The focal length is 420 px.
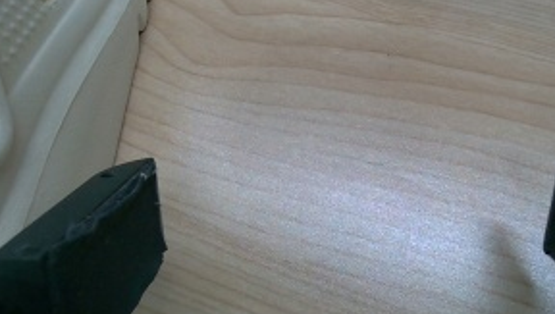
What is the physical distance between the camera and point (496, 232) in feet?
0.361

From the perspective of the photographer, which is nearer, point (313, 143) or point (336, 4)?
point (313, 143)

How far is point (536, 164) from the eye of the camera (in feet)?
0.379

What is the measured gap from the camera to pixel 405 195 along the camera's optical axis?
118mm

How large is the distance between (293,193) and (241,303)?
0.033 m

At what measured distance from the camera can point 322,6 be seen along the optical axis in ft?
0.496

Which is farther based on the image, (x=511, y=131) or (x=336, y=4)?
(x=336, y=4)

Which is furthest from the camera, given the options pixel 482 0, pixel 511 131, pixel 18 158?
pixel 482 0

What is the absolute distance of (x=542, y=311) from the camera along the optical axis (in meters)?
0.101

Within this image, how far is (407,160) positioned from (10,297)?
0.099 meters

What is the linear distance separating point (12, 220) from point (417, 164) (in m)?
0.103

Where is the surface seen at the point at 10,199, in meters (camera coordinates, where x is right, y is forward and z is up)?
(-0.058, 0.097, -0.009)

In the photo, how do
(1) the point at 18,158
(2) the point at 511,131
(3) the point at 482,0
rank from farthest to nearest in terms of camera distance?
(3) the point at 482,0 > (2) the point at 511,131 > (1) the point at 18,158

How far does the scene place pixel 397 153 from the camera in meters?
0.124

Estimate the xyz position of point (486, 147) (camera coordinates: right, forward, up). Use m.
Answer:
(0.063, 0.120, 0.003)

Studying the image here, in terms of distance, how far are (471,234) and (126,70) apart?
120mm

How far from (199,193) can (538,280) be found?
0.097 meters

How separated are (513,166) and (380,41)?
6.0 cm

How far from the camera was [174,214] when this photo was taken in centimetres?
12.7

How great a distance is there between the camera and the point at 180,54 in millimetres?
152

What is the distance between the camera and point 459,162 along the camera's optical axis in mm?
120

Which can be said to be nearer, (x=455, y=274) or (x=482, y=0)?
(x=455, y=274)

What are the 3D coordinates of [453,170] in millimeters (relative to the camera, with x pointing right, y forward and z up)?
(52, 119, -4)
